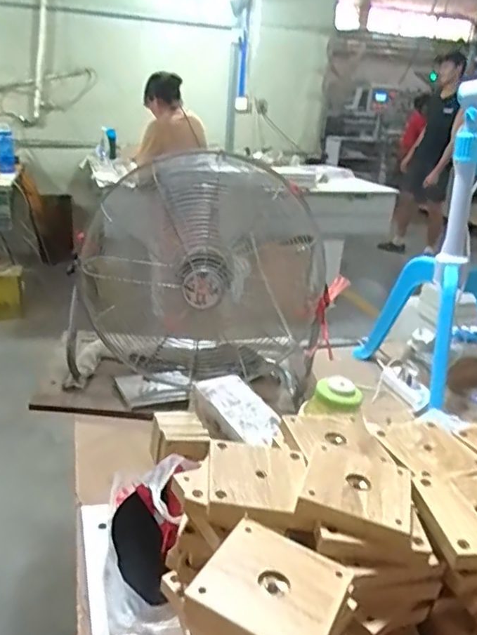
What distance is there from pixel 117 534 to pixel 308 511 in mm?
422

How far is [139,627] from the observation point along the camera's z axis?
59.2cm

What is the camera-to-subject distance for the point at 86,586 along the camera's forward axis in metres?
0.698

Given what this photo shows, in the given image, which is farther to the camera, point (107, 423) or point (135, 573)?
point (107, 423)

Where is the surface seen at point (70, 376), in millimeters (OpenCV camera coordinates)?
(-364, 128, 1173)

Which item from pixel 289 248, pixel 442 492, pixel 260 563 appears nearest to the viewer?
pixel 260 563

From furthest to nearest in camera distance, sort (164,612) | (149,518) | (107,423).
(107,423)
(149,518)
(164,612)

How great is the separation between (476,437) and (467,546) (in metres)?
0.180

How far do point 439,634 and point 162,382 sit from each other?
84.5 cm

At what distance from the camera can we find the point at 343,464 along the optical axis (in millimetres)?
438

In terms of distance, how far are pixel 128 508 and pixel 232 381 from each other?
0.391m

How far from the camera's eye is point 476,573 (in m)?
0.393

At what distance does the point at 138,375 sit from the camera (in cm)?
120.5

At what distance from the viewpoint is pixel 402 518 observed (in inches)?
15.33

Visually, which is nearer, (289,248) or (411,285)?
(411,285)

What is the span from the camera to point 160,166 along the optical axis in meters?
1.064

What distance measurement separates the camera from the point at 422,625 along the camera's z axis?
43.4 cm

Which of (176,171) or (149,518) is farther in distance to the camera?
(176,171)

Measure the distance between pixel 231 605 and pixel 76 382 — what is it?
91.5 centimetres

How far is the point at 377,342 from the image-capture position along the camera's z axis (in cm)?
146.1

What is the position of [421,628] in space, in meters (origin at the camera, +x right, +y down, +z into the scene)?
(0.148, 0.252, 0.434)

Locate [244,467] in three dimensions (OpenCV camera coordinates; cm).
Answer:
(0.4, 12.2, 43.8)

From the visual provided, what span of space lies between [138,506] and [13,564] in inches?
50.50
